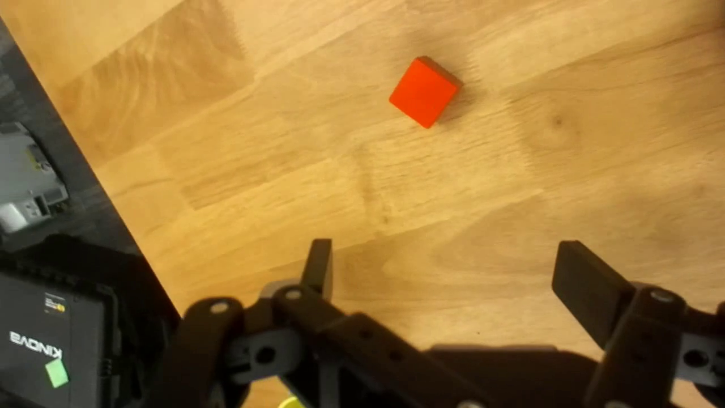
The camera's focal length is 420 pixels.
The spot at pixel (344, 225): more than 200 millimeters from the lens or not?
Yes.
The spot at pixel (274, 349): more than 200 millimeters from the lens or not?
No.
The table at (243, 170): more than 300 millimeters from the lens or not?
Yes.
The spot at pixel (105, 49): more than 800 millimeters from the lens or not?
No.
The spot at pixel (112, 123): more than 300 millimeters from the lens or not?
Yes.
